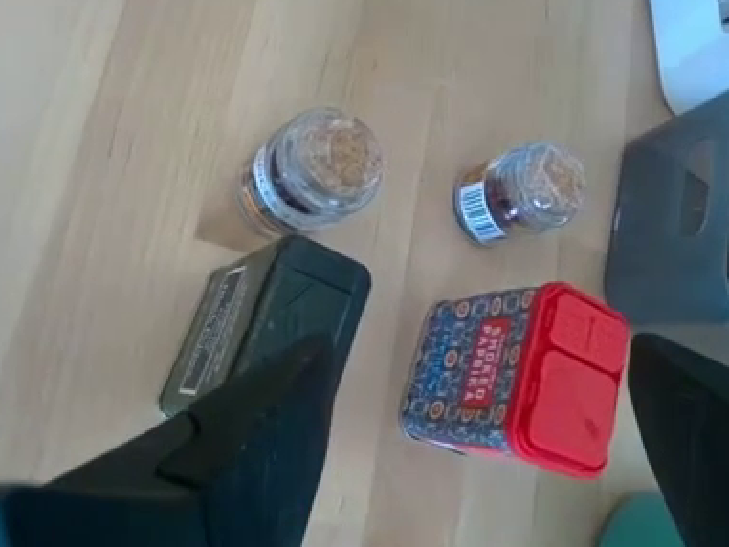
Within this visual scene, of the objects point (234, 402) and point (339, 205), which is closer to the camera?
point (234, 402)

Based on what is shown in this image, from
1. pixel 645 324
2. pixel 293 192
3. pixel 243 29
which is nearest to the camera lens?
pixel 293 192

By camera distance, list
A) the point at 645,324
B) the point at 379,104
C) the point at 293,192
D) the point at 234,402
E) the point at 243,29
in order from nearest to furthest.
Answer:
the point at 234,402, the point at 293,192, the point at 243,29, the point at 379,104, the point at 645,324

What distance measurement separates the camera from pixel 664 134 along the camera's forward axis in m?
0.341

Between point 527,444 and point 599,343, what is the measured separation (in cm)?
5.0

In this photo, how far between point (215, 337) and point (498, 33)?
23.7 centimetres

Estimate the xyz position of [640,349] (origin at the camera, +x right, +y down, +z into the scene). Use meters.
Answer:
(0.046, 0.013, 0.099)

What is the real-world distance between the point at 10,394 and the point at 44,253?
47mm

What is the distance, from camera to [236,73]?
0.859 feet

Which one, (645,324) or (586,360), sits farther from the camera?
(645,324)

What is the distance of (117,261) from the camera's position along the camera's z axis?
23.3cm

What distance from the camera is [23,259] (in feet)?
0.722

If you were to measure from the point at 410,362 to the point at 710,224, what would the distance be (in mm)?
160

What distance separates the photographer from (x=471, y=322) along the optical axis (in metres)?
0.262

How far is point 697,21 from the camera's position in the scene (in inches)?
14.47

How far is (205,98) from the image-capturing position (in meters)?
0.255

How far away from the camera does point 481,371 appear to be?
9.52 inches

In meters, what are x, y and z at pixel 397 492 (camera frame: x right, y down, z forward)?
(0.015, 0.095, 0.271)

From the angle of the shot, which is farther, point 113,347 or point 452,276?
point 452,276

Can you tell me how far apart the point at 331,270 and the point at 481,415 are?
0.091m

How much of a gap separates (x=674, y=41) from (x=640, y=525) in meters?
0.299

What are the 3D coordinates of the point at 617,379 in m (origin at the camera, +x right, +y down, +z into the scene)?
(0.097, 0.041, 0.230)

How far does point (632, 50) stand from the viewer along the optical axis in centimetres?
38.7
